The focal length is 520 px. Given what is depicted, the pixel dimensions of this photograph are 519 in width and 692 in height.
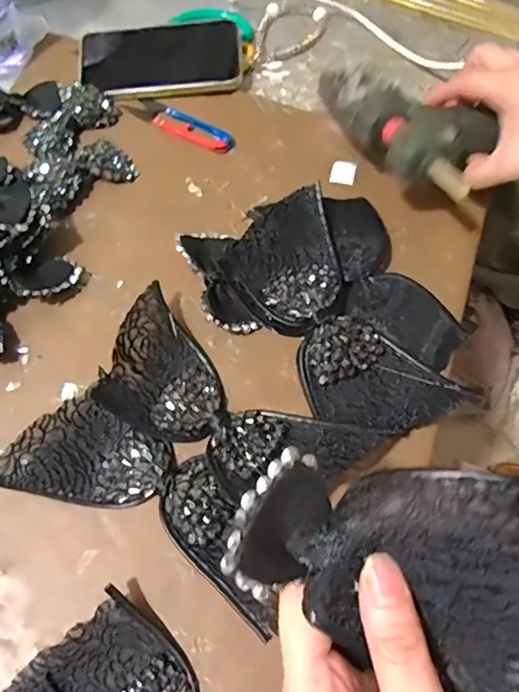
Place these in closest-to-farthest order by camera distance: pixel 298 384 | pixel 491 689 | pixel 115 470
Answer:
pixel 491 689 < pixel 115 470 < pixel 298 384

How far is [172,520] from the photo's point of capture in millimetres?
334

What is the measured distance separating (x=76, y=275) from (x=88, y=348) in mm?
63

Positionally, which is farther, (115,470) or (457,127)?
(457,127)

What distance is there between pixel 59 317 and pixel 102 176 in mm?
139

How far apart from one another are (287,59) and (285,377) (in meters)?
0.352

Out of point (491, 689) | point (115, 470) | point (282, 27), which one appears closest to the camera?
point (491, 689)

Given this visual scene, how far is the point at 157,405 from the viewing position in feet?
1.201

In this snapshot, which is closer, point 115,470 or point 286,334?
point 115,470

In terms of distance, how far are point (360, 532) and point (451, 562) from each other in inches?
1.34

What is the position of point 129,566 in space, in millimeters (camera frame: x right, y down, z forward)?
(-85, 143, 328)

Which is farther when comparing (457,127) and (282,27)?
(282,27)

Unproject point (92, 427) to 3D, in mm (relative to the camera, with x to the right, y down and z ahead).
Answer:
(-119, 58, 363)

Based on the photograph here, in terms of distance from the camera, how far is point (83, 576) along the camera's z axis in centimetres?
32.3

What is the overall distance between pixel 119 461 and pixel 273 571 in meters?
0.181

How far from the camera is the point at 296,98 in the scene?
52.7cm

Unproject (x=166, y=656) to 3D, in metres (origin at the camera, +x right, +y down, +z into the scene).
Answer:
(-0.056, 0.188, 0.303)

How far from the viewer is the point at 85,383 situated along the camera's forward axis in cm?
37.9

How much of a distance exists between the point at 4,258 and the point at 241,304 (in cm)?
18.6

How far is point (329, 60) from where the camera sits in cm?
55.3

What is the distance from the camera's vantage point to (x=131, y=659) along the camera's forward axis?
30.3 cm

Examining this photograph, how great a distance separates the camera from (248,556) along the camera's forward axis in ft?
0.645

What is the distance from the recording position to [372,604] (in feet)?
0.627
